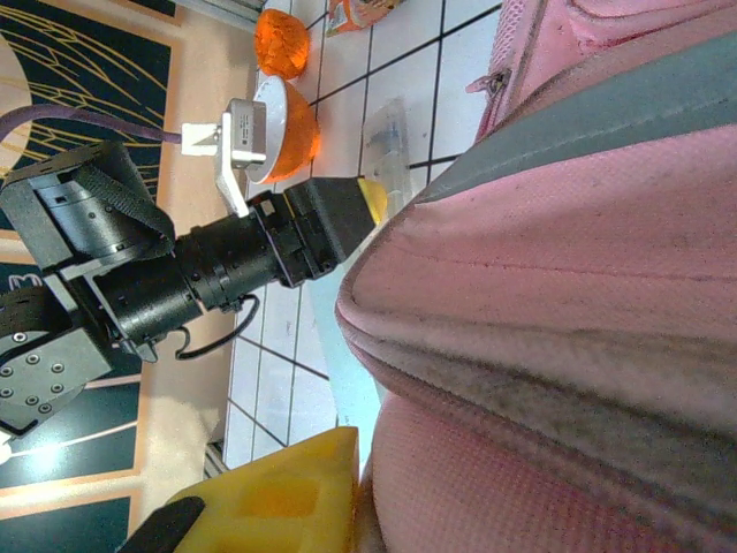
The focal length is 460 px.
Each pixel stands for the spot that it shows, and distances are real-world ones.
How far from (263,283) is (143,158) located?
19.13 inches

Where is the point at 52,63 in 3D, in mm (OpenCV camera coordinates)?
(-429, -295, 611)

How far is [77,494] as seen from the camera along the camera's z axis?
659 mm

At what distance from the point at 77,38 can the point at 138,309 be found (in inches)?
22.00

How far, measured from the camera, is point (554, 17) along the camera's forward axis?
0.203 m

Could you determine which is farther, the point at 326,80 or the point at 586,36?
the point at 326,80

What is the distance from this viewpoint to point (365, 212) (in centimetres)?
31.3

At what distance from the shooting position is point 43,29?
0.603 metres

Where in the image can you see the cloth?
(553, 287)

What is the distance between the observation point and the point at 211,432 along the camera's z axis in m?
0.770

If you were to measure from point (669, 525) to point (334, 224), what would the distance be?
26.9 centimetres

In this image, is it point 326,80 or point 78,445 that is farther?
point 78,445

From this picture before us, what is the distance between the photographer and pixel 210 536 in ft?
0.187

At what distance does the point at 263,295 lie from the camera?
23.94 inches

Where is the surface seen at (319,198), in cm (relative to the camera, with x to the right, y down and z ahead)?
(-3.2, -5.4, 29.8)

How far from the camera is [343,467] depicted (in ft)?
0.236

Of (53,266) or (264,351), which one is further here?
(264,351)

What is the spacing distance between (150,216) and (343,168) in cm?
23.4
